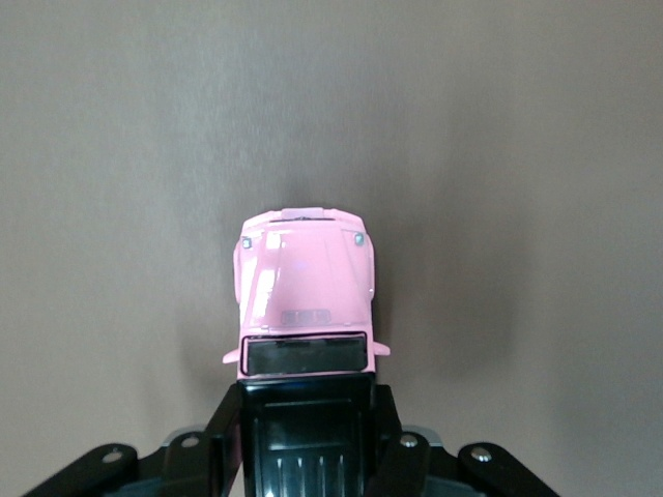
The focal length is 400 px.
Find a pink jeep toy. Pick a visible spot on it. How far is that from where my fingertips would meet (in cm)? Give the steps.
Where the fingertips would meet: pixel (309, 404), depth ≈ 16.4 cm
Pink jeep toy: pixel (305, 271), depth ≈ 13.8 cm
Ahead = object depth - fingertip depth = 13.8 - 16.4 = -2.6 cm
Right of the fingertips ≈ 0.0 cm
Down from the fingertips ≈ -5.6 cm
Distance = √(ahead² + right² + down²) = √((-2.6)² + 0.0² + (-5.6)²) = 6.2 cm
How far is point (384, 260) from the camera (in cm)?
17.2
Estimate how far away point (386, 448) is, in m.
0.11
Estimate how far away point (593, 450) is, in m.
0.18
